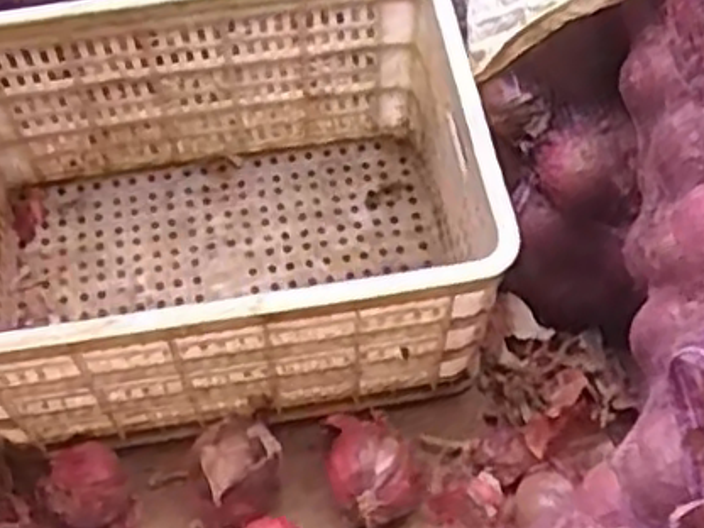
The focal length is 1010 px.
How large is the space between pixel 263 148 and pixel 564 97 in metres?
0.38

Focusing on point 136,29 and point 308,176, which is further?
point 308,176

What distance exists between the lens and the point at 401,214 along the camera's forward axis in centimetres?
115.7

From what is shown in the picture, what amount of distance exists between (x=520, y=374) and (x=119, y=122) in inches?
20.42

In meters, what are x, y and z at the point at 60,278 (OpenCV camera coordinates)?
(-0.327, 0.016, 1.128)

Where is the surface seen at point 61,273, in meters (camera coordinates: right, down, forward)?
(-0.325, 0.010, 1.128)

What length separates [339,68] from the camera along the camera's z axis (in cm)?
109.8

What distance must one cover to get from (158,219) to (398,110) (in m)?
0.30

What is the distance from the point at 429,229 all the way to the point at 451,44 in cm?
29.9

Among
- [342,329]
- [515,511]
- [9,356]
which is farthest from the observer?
[515,511]

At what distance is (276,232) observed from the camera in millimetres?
1153

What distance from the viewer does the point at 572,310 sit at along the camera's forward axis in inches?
41.08

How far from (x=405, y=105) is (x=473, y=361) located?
30.3 cm

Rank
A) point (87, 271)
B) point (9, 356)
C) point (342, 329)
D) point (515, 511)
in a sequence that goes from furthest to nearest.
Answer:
point (87, 271) > point (515, 511) > point (342, 329) > point (9, 356)

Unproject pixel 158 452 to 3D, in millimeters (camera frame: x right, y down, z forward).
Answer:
(-199, 193, 1054)

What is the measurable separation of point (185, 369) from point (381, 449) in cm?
20.6

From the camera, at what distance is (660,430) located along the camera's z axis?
729 mm

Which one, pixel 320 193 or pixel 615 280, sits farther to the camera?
pixel 320 193

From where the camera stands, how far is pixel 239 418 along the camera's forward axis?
1.04 meters

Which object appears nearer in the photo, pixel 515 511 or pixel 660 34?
pixel 660 34

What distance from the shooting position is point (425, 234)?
1156 millimetres

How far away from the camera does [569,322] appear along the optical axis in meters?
1.05

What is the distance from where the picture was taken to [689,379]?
697 millimetres
